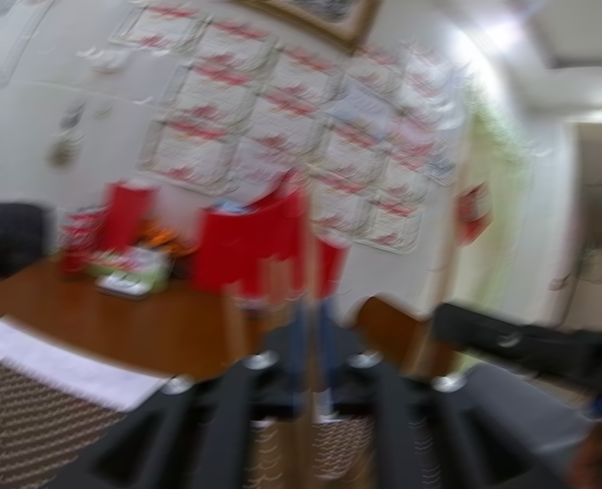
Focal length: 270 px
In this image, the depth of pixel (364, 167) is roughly 100cm.
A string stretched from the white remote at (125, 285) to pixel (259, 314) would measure 32cm.
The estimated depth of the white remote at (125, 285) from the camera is 47cm.
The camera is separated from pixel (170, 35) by 64cm.
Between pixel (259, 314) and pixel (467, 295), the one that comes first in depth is pixel (259, 314).
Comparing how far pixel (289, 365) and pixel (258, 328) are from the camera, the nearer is pixel (289, 365).
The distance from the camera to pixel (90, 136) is 62cm.
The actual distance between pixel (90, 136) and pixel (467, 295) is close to 223cm.
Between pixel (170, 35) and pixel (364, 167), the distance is 88cm.
